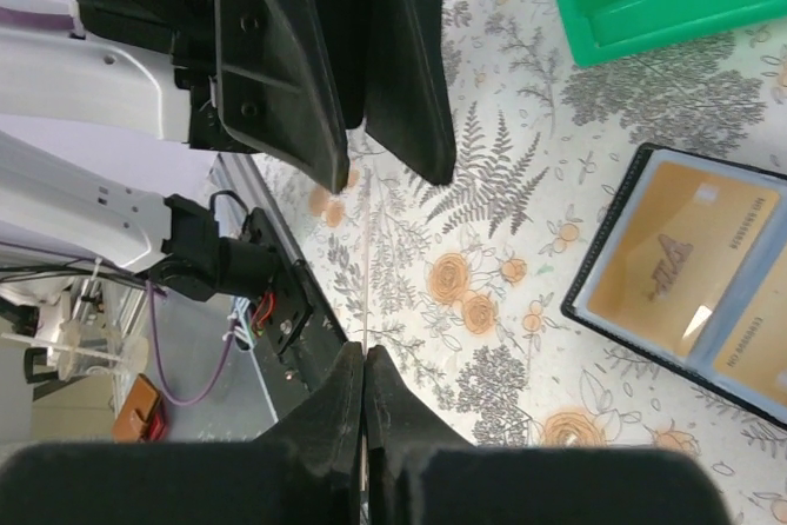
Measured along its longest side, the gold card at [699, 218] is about 0.085 m.
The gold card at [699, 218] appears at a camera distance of 0.242 m.
